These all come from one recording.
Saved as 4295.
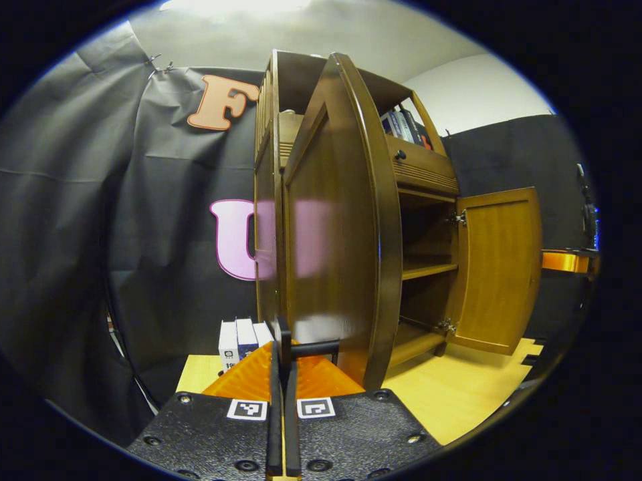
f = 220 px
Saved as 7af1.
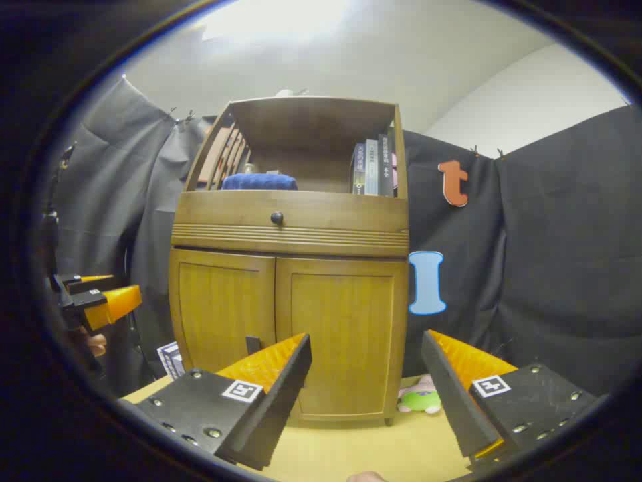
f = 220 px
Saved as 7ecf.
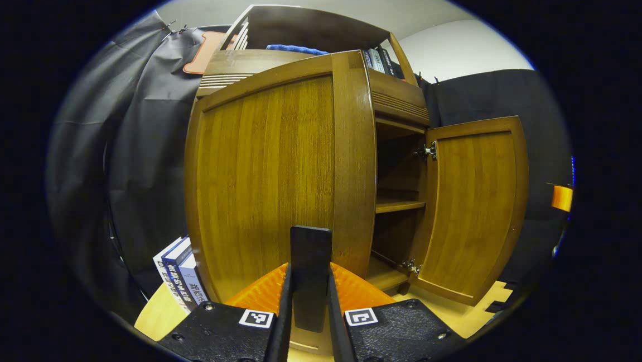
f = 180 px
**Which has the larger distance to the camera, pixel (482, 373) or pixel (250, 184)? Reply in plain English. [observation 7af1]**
Pixel (250, 184) is more distant.

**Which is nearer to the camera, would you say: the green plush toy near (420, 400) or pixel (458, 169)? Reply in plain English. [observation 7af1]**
It looks like the green plush toy near (420, 400) is nearer.

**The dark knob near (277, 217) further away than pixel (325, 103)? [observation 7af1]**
no

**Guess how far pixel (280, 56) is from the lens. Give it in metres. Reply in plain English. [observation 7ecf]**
Roughly 0.267m.

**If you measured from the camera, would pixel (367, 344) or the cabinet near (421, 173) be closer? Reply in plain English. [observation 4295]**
It's pixel (367, 344).

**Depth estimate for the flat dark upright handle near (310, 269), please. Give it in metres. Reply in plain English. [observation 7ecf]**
Somewhere near 0.120m.

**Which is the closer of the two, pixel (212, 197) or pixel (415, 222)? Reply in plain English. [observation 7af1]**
Pixel (212, 197), by the look of it.

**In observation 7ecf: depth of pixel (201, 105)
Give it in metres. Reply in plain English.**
Close to 0.200m.

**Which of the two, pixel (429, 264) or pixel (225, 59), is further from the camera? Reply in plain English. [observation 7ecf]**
The farther one is pixel (429, 264).

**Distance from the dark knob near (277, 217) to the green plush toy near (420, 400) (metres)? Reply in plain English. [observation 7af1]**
About 0.725m apart.

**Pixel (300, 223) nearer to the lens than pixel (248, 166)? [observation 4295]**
yes

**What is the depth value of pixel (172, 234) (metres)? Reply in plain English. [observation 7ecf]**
That's 0.439m.

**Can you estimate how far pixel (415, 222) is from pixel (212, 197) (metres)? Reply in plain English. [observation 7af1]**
Best guess: 0.781m.

